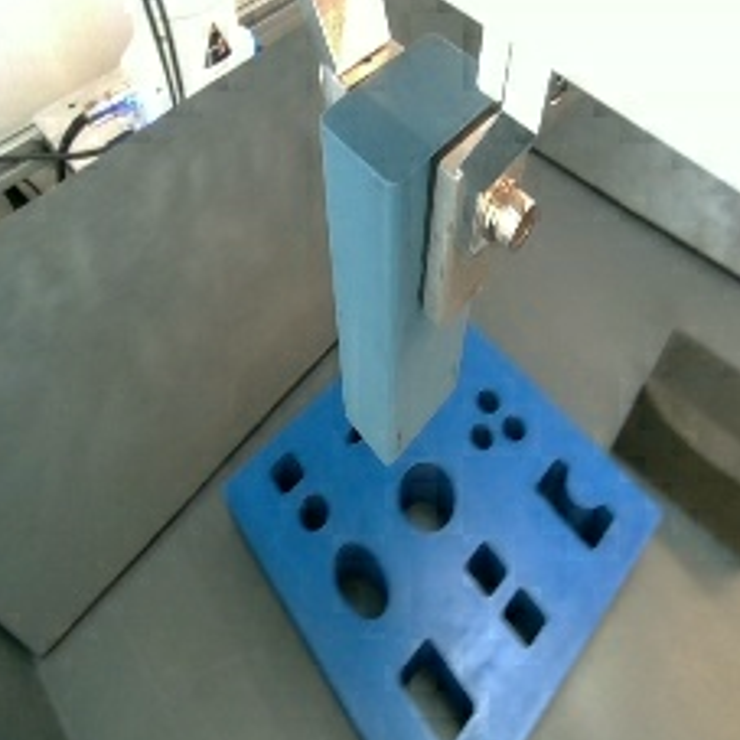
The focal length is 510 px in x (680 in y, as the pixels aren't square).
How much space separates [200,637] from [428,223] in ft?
1.11

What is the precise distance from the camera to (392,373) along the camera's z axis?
0.528ft

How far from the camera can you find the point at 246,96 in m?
0.44

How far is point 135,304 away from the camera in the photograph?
0.40m

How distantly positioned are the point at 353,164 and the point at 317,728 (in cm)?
32.1

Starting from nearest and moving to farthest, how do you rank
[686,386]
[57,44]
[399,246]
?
1. [399,246]
2. [686,386]
3. [57,44]

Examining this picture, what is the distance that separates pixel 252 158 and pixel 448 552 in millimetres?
297

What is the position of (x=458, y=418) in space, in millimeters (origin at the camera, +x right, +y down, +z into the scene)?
(70, 29, 404)

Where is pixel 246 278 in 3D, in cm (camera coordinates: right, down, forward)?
(-10.8, -6.0, 44.7)

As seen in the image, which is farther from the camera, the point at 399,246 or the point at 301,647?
the point at 301,647

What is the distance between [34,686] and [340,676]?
220mm

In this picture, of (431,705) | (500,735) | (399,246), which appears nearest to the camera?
(399,246)

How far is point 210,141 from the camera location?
1.402 feet

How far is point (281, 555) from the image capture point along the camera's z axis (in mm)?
355

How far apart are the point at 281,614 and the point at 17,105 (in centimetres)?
72.3

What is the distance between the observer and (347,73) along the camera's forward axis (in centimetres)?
13.0

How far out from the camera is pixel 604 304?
0.52 meters

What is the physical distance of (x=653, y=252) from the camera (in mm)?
556

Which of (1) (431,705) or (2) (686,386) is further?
(2) (686,386)

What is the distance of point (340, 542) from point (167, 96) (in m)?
0.43

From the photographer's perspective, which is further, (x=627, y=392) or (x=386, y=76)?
(x=627, y=392)

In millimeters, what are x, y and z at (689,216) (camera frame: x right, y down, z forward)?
(352, -127, 551)

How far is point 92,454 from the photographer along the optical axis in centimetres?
38.2
